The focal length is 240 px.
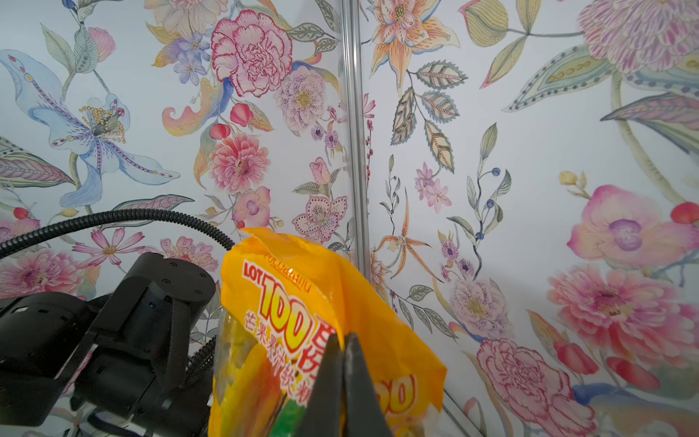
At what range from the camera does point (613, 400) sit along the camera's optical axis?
0.978 feet

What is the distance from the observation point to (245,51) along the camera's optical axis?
0.49 metres

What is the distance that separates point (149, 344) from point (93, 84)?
462 millimetres

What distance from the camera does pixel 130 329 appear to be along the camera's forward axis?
0.18m

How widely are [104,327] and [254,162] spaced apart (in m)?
0.42

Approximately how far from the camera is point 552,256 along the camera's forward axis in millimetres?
321

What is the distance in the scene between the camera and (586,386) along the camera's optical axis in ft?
1.05

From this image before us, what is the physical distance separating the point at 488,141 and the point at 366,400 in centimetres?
39.2

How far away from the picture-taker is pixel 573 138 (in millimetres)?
277

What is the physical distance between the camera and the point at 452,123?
0.41 meters

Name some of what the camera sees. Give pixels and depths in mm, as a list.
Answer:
- packet [303,303]: 97 mm

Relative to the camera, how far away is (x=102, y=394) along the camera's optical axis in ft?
0.61

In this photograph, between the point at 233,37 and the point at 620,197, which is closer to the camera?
the point at 620,197

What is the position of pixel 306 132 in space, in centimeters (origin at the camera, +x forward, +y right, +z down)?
(58.9, -8.5, -17.4)

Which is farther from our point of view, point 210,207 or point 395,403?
point 210,207

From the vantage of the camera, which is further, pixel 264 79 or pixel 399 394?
pixel 264 79

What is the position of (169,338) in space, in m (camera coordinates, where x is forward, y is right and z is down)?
(0.187, -0.132, 0.092)

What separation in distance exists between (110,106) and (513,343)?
77.9cm
